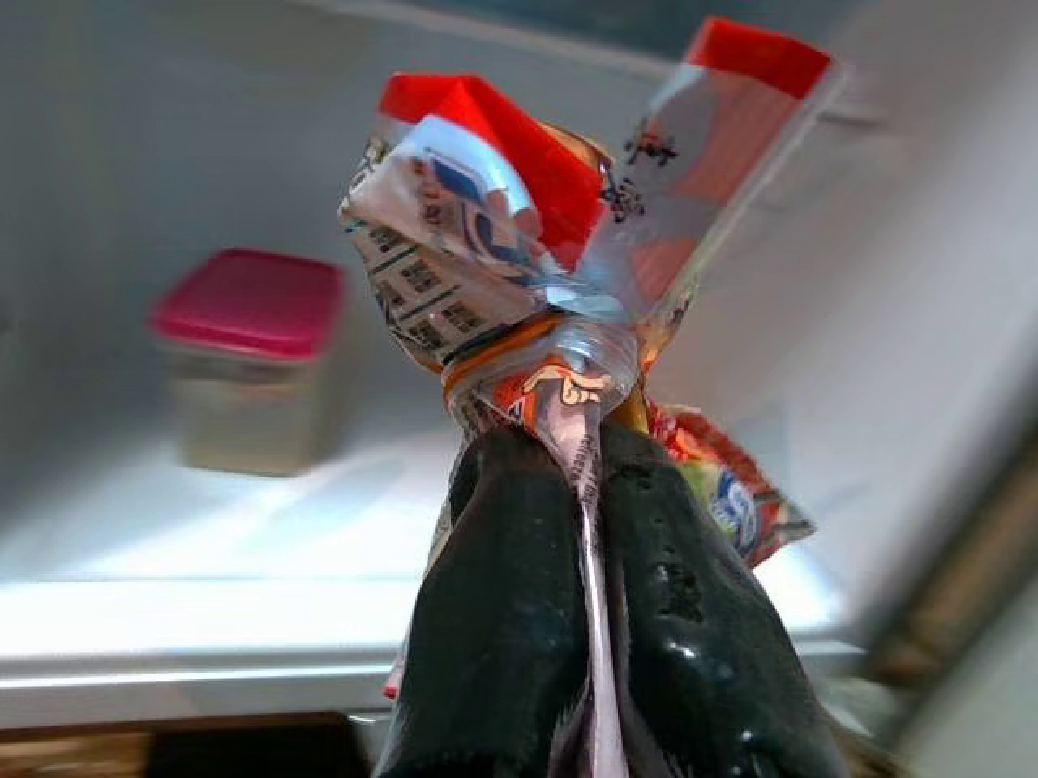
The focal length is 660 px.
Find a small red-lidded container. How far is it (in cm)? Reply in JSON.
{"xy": [247, 328], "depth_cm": 24.0}
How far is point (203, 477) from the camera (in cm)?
25.9
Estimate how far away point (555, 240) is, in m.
0.085
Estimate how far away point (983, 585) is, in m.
0.217
